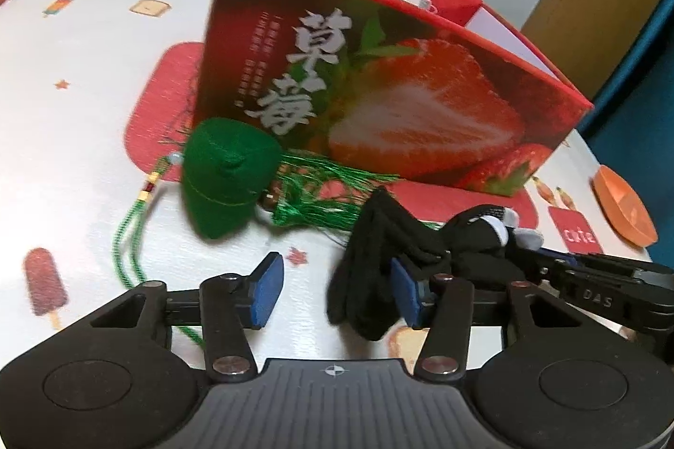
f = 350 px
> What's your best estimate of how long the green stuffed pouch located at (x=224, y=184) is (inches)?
It's 2.4 in long.
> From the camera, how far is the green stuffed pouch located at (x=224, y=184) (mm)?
159 mm, roughly.
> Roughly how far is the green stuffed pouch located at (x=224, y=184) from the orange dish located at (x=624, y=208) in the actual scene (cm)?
54.1 cm
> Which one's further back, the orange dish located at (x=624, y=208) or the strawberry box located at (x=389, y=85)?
The orange dish is the farther one.
